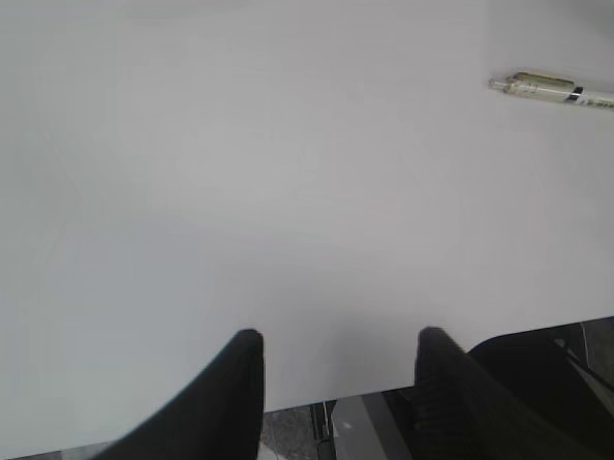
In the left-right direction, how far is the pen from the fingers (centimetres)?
For the pen: 12.6 centimeters right.

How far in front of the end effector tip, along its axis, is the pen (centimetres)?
Something like 25.7 centimeters.

